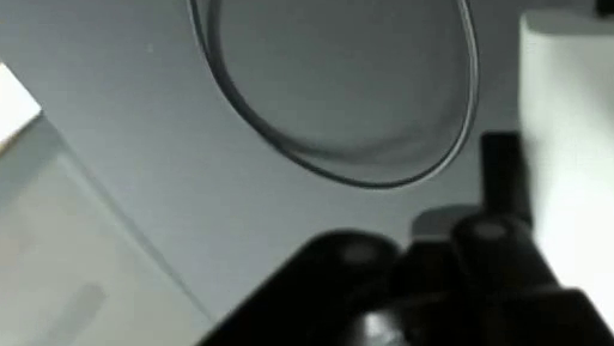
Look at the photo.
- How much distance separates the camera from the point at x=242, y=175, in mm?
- 498 mm
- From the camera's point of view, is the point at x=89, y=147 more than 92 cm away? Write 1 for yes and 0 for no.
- 0
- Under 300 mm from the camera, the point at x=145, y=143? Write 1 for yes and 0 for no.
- 0
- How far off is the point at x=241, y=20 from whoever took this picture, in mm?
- 434 mm
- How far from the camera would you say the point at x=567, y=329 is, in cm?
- 9.5 cm
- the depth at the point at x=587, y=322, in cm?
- 9.6 cm
